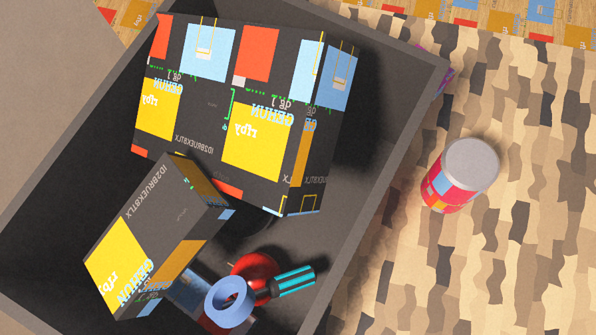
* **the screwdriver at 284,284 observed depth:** 51.3 cm.
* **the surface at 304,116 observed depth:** 35.9 cm.
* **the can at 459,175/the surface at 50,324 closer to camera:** The surface at 50,324.
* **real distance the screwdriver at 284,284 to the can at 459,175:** 23.5 cm.
